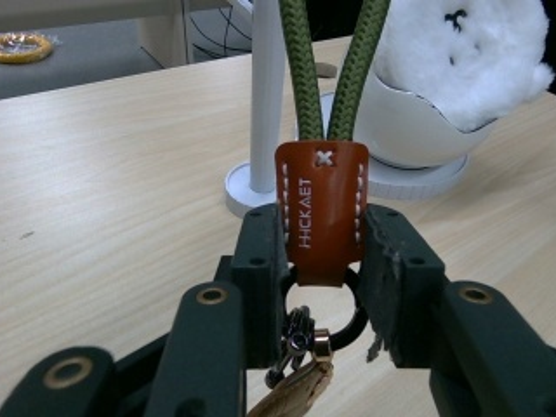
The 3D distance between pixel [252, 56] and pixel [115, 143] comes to 175 millimetres.
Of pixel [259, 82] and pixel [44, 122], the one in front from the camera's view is pixel [259, 82].
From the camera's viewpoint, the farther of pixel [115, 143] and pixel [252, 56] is pixel [115, 143].
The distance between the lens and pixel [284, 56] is 226 millimetres.
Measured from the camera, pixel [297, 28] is 92 millimetres away.
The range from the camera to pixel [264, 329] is 75 millimetres.
